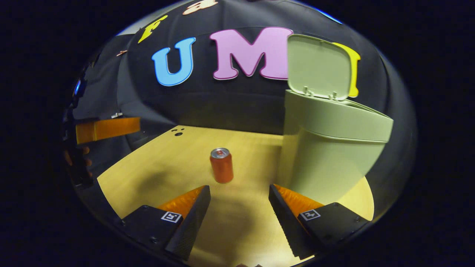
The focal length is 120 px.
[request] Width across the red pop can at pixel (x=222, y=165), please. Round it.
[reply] Somewhere near 6 cm.
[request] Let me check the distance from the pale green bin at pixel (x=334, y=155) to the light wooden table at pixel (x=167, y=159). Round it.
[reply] 58 cm or so.
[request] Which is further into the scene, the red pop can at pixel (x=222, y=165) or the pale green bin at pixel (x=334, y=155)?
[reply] The red pop can is more distant.
